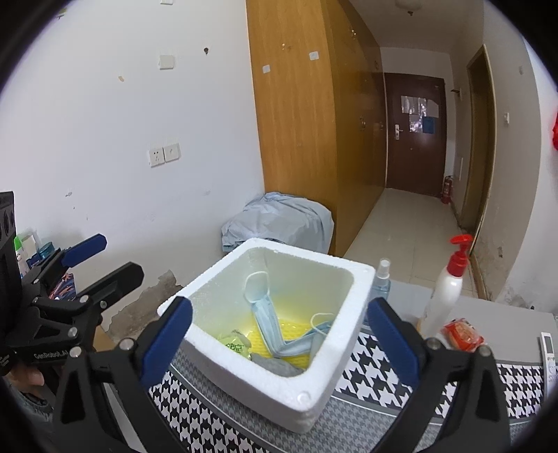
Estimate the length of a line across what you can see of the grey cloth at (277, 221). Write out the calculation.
Actual size ≈ 67.3 cm
Endpoints: (228, 221), (333, 223)
Size in pixels = √((333 - 228)² + (223 - 221)²) = 105 px
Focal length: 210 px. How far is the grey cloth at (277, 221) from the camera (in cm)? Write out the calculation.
Depth = focal length · actual size / size in pixels = 210 · 67.3 / 105 = 134.6 cm
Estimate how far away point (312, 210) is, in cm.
133.1
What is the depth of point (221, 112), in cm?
111.4
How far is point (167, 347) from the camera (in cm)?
7.6
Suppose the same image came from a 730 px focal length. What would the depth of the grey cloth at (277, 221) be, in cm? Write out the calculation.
Depth = focal length · actual size / size in pixels = 730 · 67.3 / 105 = 467.9 cm
